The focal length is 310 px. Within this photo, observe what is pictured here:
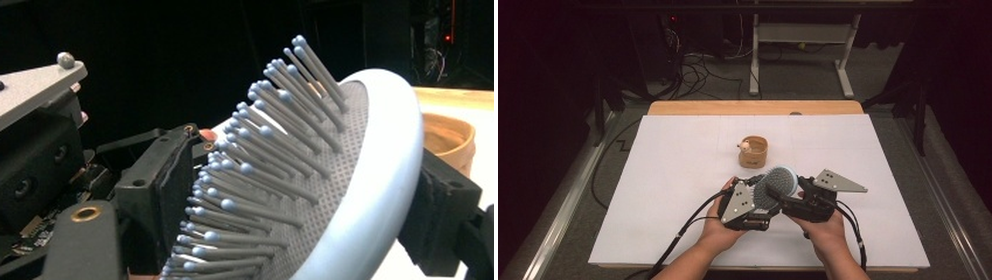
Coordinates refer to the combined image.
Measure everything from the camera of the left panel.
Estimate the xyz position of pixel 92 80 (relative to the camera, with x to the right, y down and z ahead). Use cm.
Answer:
(-53.2, -20.8, 108.0)

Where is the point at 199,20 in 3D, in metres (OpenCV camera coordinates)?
(-0.188, -0.486, 1.262)

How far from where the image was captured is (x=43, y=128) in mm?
131

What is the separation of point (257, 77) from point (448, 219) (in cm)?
147.4

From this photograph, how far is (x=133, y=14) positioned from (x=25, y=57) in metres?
0.36

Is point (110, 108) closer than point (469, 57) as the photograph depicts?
Yes

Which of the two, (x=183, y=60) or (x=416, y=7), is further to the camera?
(x=416, y=7)

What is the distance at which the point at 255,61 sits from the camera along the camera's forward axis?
1.48m

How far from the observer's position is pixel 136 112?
3.896ft

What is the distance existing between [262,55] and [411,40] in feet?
2.64

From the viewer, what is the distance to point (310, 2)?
1.40 meters

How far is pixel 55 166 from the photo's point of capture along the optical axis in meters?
0.13

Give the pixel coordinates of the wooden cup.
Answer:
(449,141)

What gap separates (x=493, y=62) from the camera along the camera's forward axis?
146.3 centimetres

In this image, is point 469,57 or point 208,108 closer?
point 208,108

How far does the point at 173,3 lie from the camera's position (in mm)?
1177

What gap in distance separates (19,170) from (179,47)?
3.897 feet

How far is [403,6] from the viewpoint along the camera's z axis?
1.40m
